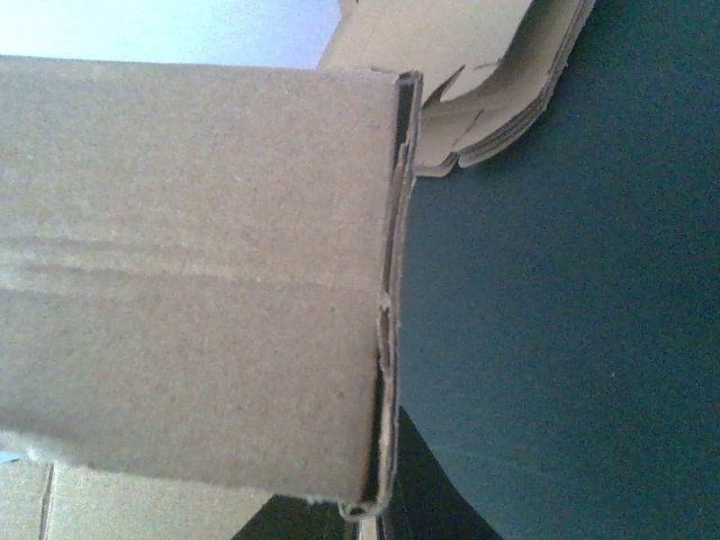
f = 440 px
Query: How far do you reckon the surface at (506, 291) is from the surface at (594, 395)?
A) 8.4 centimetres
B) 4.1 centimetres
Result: A
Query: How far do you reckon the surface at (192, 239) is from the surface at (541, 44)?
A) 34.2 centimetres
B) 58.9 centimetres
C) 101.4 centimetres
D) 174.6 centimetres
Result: A
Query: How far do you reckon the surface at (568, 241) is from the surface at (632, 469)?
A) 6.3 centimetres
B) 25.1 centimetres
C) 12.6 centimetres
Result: C
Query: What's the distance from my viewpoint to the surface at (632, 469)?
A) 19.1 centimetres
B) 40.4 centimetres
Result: A
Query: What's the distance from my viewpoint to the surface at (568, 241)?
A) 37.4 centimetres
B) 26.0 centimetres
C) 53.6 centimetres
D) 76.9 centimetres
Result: B
